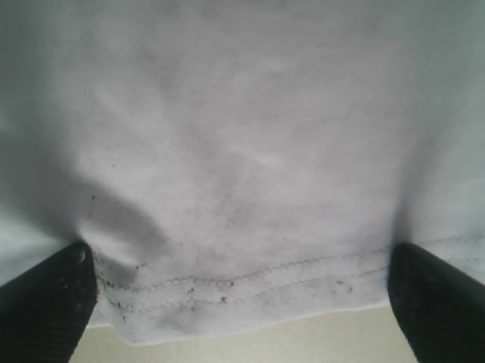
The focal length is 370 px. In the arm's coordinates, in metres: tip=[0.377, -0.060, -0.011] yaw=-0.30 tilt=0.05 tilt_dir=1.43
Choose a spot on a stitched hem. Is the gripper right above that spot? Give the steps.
Stitched hem: pixel (242, 290)
Where the gripper would land: (246, 264)
Error right in the picture ~ -0.001 m
Error up in the picture ~ -0.009 m
Picture right, in the arm's axes = (cos(yaw), sin(yaw)) = (cos(-0.30), sin(-0.30)) = (0.955, -0.296)
Picture up, in the arm's axes = (-sin(yaw), cos(yaw)) = (0.296, 0.955)
Move = error right * picture right + error up * picture up = -0.001 * (0.955, -0.296) + (-0.009) * (0.296, 0.955) = (-0.004, -0.008) m
Target = tip + move = (0.377, -0.060) + (-0.004, -0.008) = (0.373, -0.068) m
Length of the move = sqrt((-0.004)**2 + (-0.008)**2) = 0.009 m
Lined up (within 0.02 m)? 0.009 < 0.02, so yes
